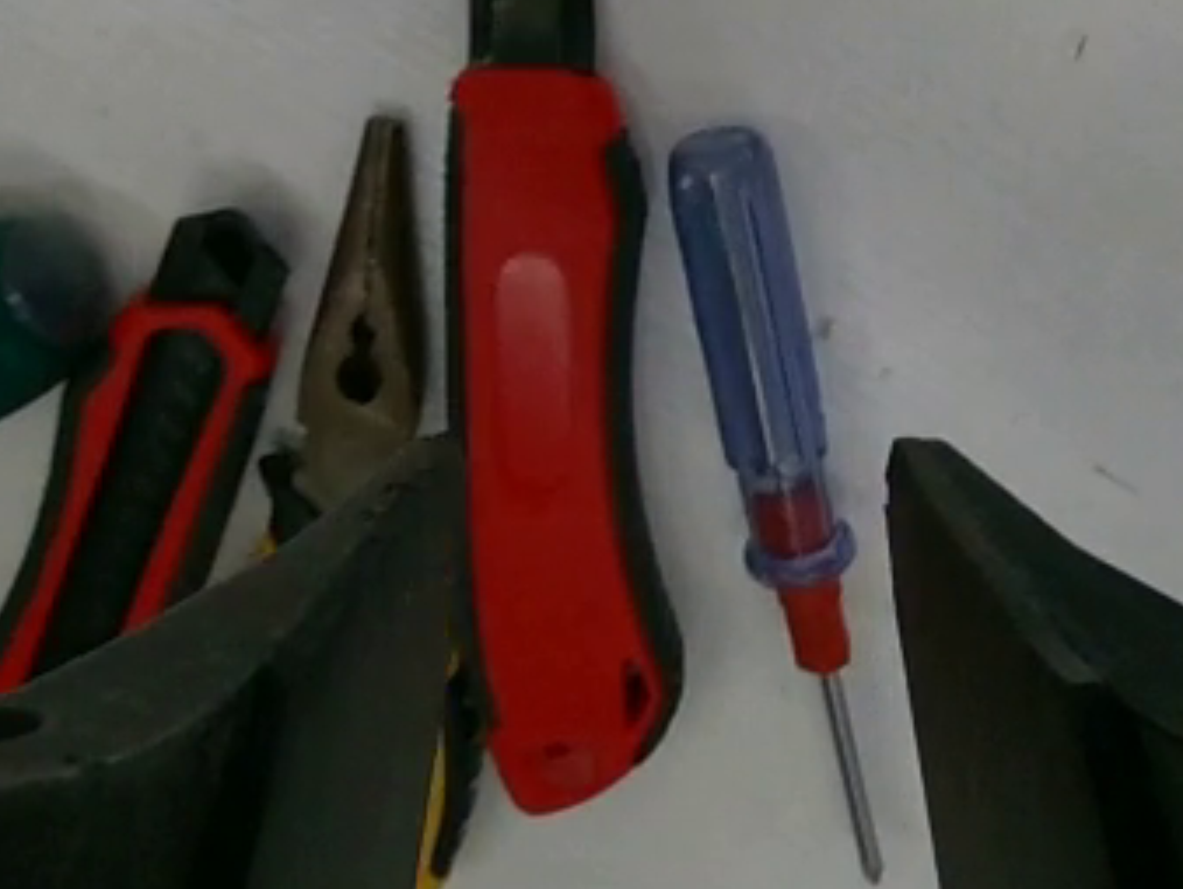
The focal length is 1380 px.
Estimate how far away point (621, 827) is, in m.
0.288
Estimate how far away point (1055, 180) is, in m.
0.232
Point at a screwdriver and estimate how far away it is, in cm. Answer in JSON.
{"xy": [726, 201], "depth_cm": 22.2}
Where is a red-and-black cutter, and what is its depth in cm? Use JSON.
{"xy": [159, 421], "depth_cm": 23.7}
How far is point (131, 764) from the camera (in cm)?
6.4
